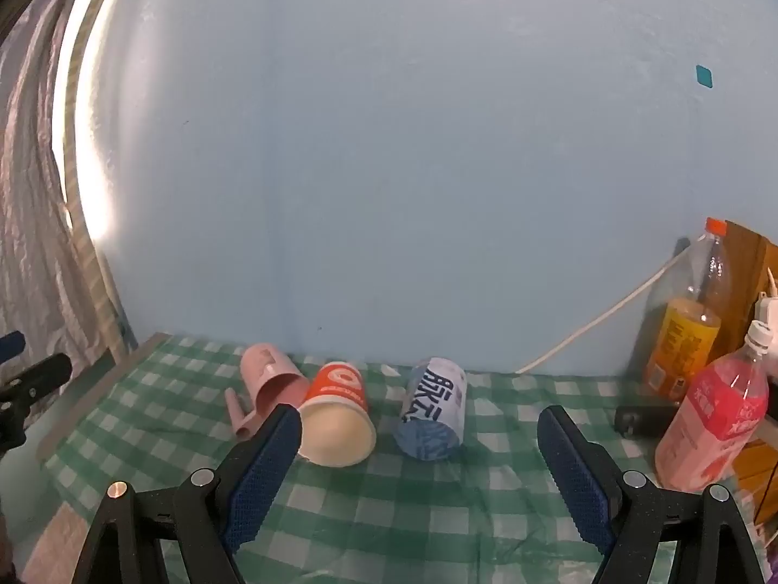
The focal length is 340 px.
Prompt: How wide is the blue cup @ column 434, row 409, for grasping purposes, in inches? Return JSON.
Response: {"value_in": 2.5}

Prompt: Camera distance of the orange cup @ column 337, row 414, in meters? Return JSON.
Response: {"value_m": 0.307}

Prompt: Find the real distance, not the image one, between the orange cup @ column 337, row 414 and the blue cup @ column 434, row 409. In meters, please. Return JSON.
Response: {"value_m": 0.095}

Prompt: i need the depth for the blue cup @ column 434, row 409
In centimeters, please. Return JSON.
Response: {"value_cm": 31.8}

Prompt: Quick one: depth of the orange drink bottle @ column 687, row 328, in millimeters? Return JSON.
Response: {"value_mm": 320}

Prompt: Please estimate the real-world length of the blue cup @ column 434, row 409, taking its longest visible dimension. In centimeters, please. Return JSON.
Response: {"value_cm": 11.7}

